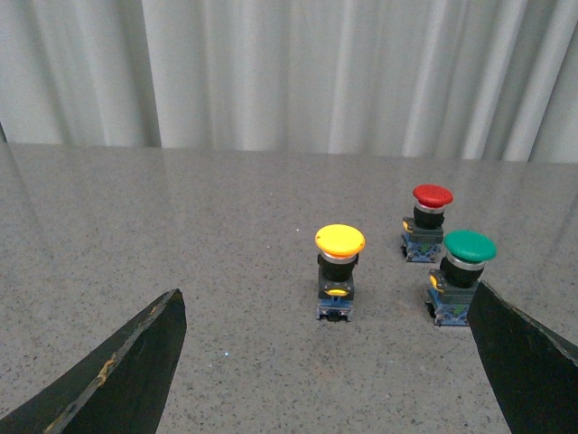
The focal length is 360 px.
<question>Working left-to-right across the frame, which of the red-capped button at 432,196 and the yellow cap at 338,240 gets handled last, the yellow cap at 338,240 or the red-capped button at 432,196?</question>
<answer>the red-capped button</answer>
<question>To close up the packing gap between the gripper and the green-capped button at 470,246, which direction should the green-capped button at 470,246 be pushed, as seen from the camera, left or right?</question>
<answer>left</answer>
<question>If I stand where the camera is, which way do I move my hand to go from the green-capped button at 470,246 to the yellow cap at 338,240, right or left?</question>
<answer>left</answer>
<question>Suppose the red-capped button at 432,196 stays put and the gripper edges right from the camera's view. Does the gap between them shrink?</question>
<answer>yes</answer>
